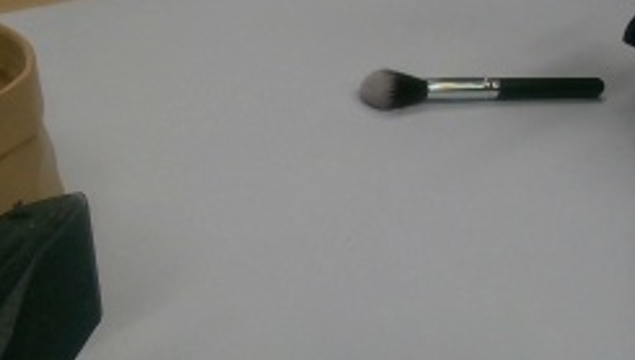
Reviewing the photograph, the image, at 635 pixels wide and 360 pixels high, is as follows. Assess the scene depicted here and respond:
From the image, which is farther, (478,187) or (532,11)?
(532,11)

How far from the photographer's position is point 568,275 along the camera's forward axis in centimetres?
22.5

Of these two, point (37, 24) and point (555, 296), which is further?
point (37, 24)

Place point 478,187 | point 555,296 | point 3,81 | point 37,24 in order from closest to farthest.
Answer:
point 3,81 → point 555,296 → point 478,187 → point 37,24

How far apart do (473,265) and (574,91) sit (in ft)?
0.55

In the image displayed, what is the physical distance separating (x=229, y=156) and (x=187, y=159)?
0.02m

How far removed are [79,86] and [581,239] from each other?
0.863 ft

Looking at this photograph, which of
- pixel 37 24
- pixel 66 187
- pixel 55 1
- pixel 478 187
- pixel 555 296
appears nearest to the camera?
pixel 555 296

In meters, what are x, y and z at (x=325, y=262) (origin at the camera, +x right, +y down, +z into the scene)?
(0.003, 0.032, 0.218)

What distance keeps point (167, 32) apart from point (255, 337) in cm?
24.6

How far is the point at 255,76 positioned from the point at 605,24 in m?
0.30

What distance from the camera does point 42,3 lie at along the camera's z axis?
0.42 metres

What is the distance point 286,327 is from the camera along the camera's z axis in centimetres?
19.3

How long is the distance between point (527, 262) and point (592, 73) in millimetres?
207

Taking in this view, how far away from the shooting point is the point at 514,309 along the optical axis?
0.684ft

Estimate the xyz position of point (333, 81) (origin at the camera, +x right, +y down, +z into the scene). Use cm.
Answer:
(0.9, -5.8, 33.4)

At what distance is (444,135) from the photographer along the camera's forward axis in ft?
0.98

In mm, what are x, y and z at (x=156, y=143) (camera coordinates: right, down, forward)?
(-77, -17, 269)

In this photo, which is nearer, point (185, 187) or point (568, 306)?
point (568, 306)

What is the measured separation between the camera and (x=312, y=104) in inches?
12.21

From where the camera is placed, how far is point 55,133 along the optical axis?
0.27 meters

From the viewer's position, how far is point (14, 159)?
0.17 meters

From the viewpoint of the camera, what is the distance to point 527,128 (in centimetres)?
31.2
